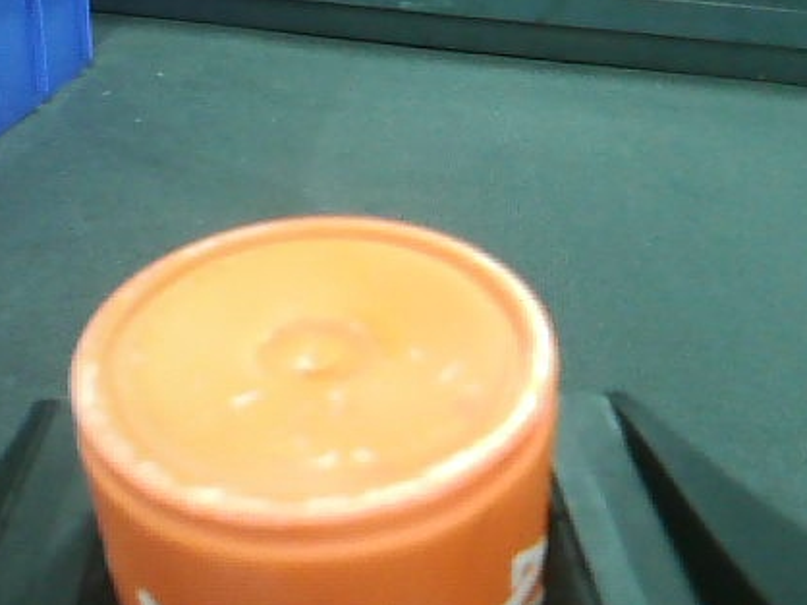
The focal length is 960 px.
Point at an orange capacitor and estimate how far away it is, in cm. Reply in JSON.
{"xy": [315, 426], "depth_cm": 7.8}
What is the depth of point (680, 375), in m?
0.575
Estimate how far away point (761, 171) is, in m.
0.822
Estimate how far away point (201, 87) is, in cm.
94.6
